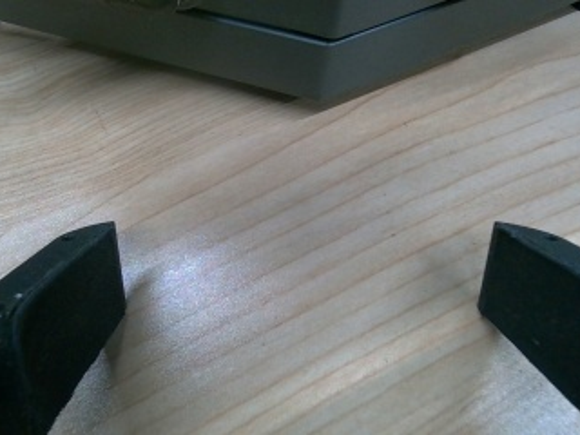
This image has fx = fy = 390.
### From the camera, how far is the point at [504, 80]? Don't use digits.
Fourteen centimetres.

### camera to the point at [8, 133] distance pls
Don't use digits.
Twelve centimetres.

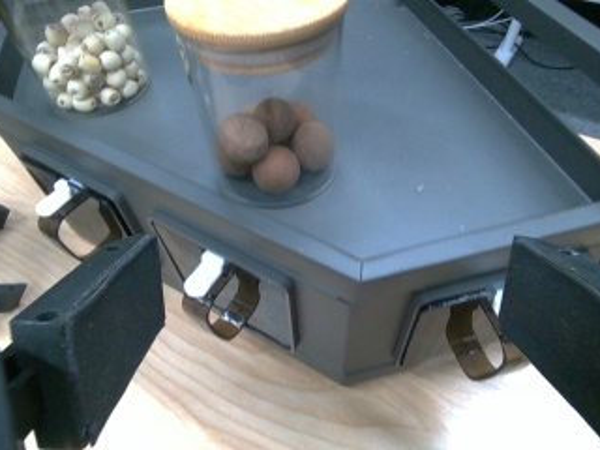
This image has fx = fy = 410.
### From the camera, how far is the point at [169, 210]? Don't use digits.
Twenty centimetres.

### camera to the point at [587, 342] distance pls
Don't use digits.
Seven centimetres.

